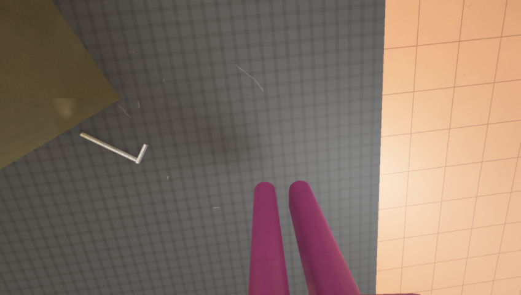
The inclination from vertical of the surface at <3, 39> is 0 degrees.
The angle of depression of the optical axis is 76 degrees.
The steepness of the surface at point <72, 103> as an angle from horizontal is 90 degrees.
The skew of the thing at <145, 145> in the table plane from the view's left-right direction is 30 degrees.
